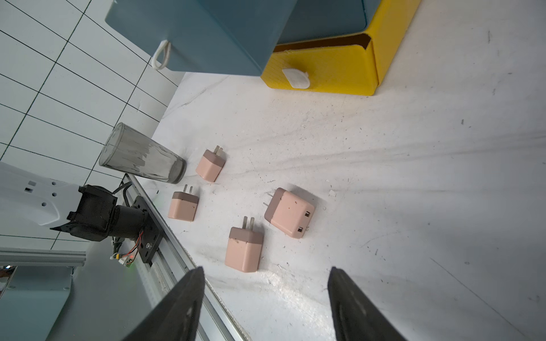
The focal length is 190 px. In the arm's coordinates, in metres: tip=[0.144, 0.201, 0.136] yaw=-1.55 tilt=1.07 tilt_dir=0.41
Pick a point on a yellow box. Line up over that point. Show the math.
Yellow box: pixel (345, 64)
Where the gripper would land: (340, 279)
Error right in the image ≈ 0.055 m
Error up in the image ≈ 0.189 m
Image right, in the arm's axes = (cos(yaw), sin(yaw)) = (cos(-1.55), sin(-1.55)) = (0.021, -1.000)
Image up, in the arm's axes = (-sin(yaw), cos(yaw)) = (1.000, 0.021)
Move = error right * image right + error up * image up = 0.055 * (0.021, -1.000) + 0.189 * (1.000, 0.021) = (0.190, -0.051) m
Goal = tip + move = (0.144, 0.201) + (0.190, -0.051) = (0.334, 0.150) m
Distance to move = sqrt(0.190^2 + (-0.051)^2) = 0.197 m
Lined up to begin with (within 0.02 m)? 0.197 >= 0.02, so no
